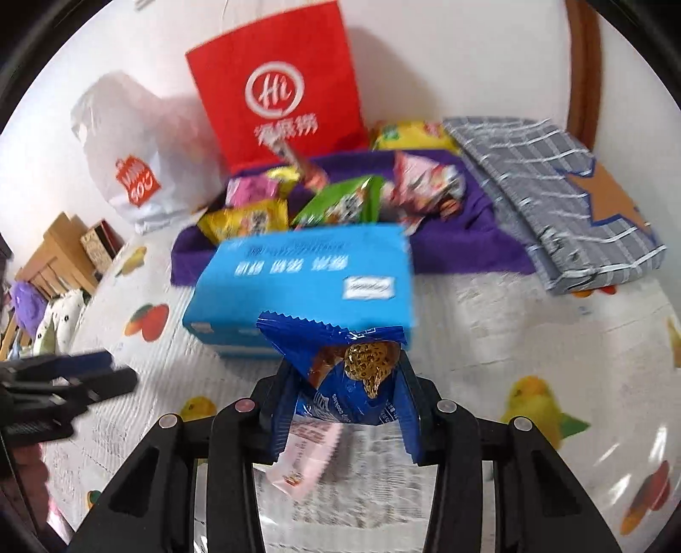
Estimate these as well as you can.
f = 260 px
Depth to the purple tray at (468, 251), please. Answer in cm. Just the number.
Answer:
19.9
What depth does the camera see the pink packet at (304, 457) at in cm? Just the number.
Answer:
12.9
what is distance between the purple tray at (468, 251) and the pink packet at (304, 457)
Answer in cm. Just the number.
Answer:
19.3
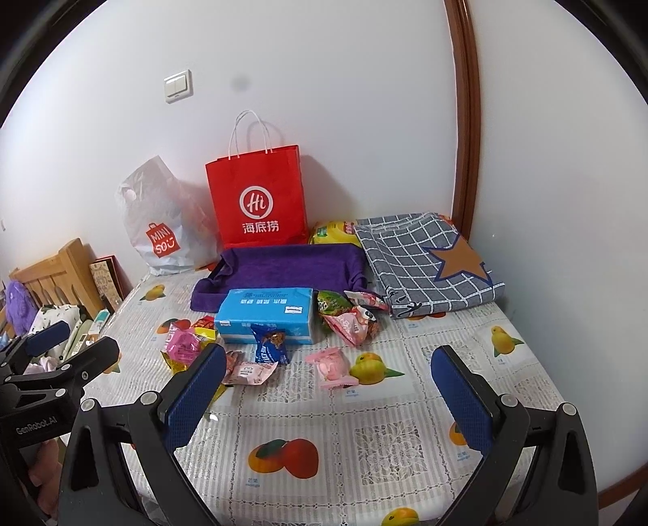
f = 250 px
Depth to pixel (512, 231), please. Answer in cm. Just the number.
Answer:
48.2
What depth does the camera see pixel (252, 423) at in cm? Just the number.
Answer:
26.8
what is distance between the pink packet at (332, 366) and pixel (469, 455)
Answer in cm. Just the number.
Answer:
22.0
